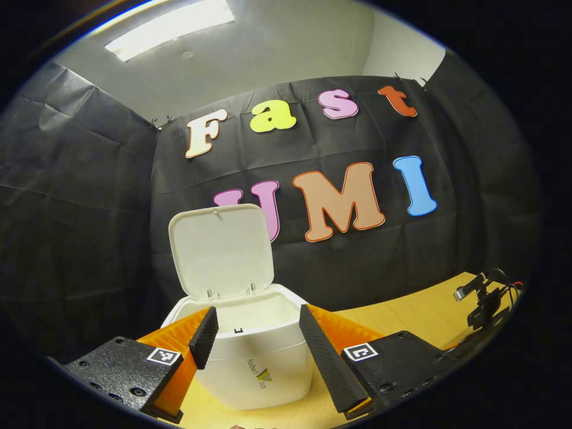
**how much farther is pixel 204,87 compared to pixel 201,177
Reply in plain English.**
Behind pixel 201,177, at a greater camera distance, sits pixel 204,87, by 365 mm.

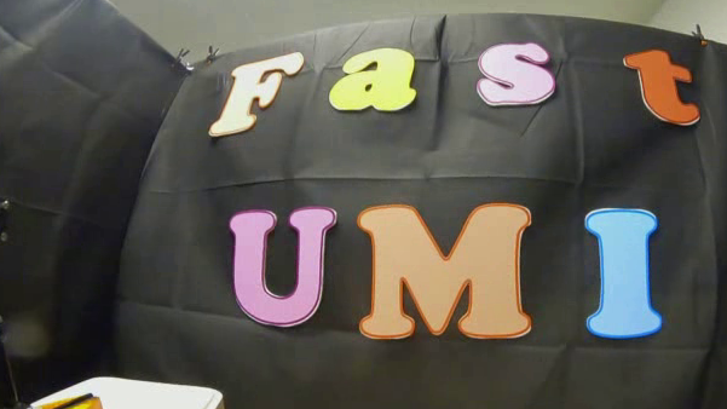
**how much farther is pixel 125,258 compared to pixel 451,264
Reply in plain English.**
Behind pixel 451,264, at a greater camera distance, sits pixel 125,258, by 355 mm.

